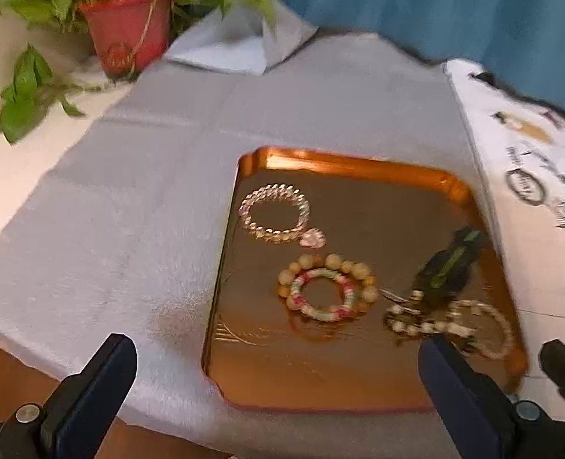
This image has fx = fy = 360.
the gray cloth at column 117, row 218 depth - 31.2 centimetres.
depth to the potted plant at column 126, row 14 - 39.7 centimetres.
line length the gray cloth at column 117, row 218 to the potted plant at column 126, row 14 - 30.7 centimetres.
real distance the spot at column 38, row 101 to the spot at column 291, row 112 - 37.9 centimetres.
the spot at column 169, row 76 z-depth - 50.4 centimetres.
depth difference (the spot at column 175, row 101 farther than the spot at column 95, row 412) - 37.7 centimetres.
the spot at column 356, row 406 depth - 21.8 centimetres.
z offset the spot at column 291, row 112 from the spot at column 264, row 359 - 20.8 centimetres.
